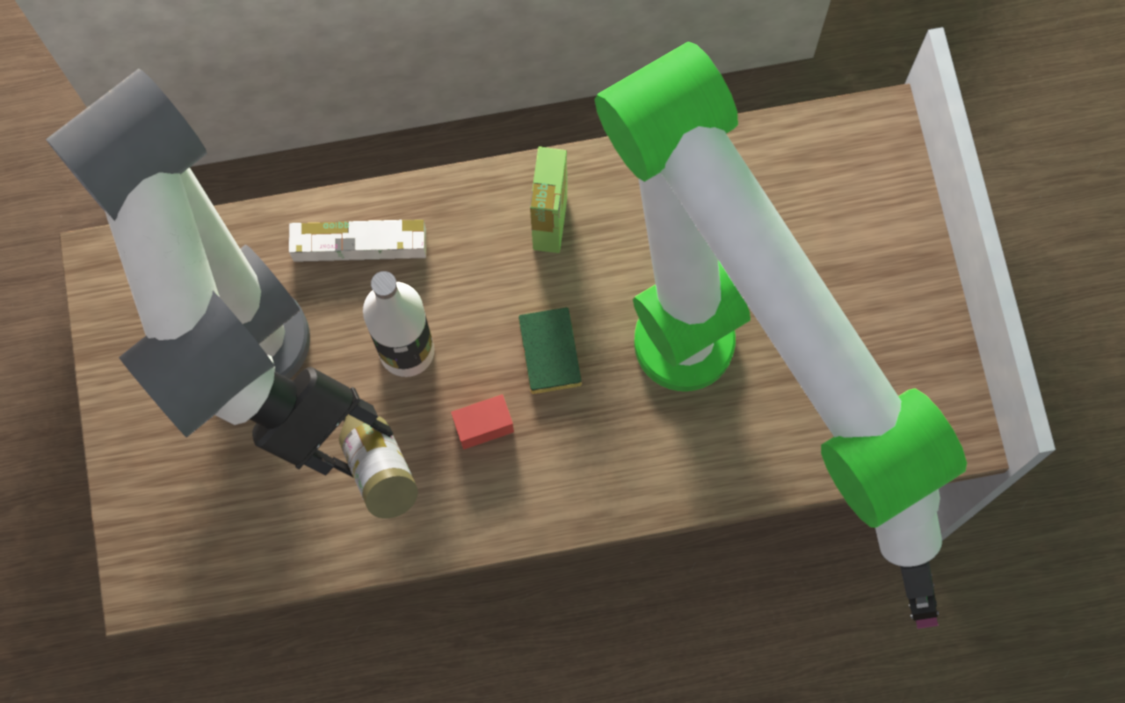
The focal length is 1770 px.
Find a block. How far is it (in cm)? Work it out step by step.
Pixel: (482, 422)
Edge pixels: (457, 430), (508, 413)
Apparent span = sqrt((508 - 457)**2 + (430 - 413)**2) = 54 px
Physical span ~ 7.2 cm
Distance = focal length * physical span / apparent span = 1770 * 7.2 / 54 = 236.0 cm
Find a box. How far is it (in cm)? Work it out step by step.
Pixel: (358, 240)
Edge pixels: (289, 242), (425, 238)
Apparent span = sqrt((425 - 289)**2 + (242 - 238)**2) = 136 px
Physical span ~ 18.6 cm
Distance = focal length * physical span / apparent span = 1770 * 18.6 / 136 = 242.1 cm
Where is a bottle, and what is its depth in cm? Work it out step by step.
Pixel: (398, 326)
Edge pixels: (369, 332), (424, 314)
Apparent span = sqrt((424 - 369)**2 + (332 - 314)**2) = 58 px
Physical span ~ 7.3 cm
Distance = focal length * physical span / apparent span = 1770 * 7.3 / 58 = 222.8 cm
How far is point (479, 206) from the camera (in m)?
2.47
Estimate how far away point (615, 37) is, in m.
2.98
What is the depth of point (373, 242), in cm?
241.0
